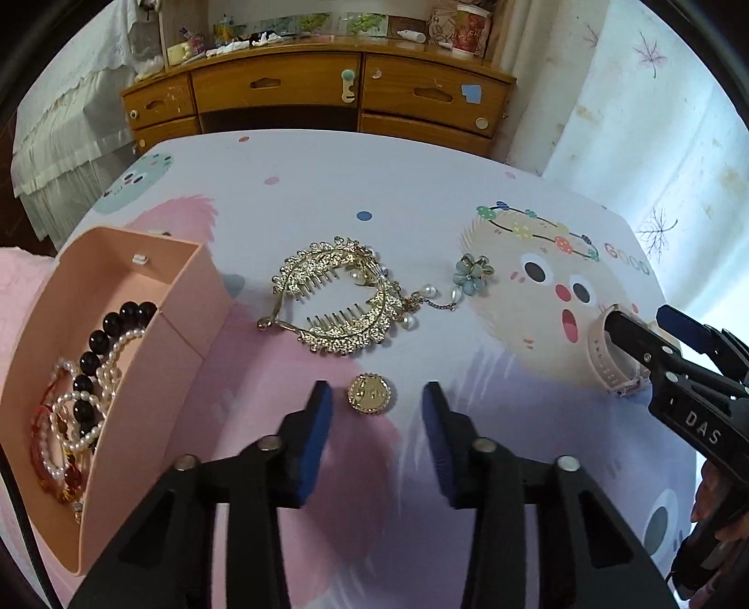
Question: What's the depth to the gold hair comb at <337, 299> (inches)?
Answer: 6.0 inches

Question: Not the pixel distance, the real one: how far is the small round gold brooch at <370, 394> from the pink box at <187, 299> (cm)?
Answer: 9.2 centimeters

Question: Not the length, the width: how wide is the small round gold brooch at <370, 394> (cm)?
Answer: 2.0 centimeters

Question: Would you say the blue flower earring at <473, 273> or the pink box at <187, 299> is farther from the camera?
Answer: The blue flower earring

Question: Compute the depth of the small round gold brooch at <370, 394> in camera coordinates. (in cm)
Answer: 12.7 centimeters

